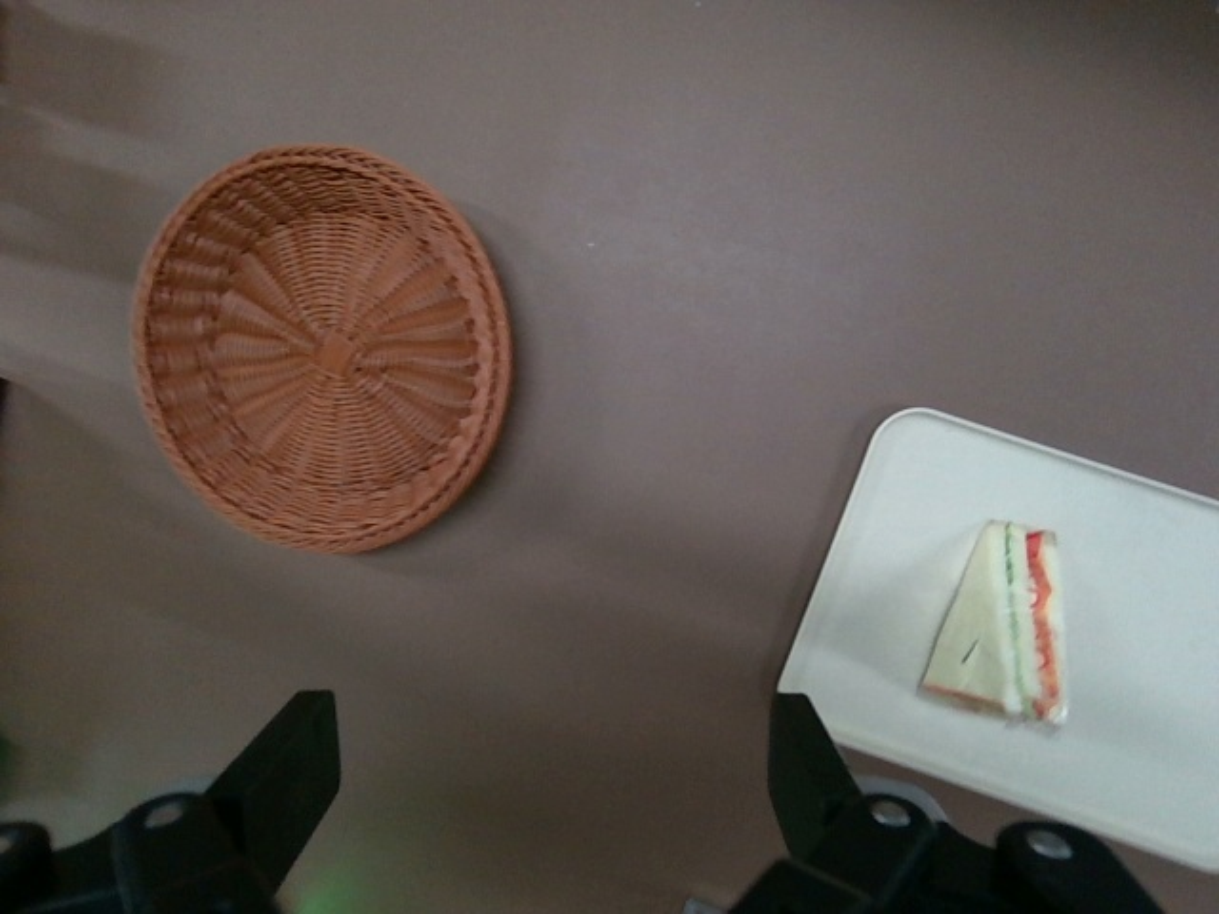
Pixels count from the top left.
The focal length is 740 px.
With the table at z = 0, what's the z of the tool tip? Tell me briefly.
The drop is 0.412 m.

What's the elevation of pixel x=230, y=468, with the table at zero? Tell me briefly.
It's 0.032 m up.

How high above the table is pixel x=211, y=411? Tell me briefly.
It's 0.022 m up.

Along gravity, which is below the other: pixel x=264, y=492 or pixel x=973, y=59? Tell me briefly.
It's pixel x=973, y=59.

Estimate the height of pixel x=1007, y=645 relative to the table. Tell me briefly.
It's 0.075 m up.

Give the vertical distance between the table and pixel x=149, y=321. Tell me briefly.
Its height is 0.052 m.

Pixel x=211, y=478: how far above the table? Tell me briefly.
It's 0.046 m up.

